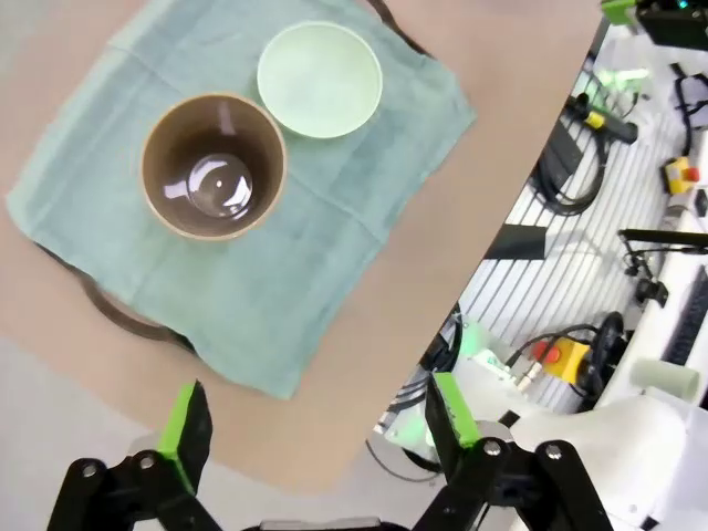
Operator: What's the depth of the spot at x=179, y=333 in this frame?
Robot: 0.366 metres
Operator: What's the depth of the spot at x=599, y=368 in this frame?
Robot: 0.665 metres
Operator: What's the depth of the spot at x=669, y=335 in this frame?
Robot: 0.744 metres
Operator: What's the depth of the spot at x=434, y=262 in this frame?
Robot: 0.447 metres
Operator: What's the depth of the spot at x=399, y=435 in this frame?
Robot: 0.613 metres
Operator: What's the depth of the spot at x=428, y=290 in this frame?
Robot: 0.450 metres
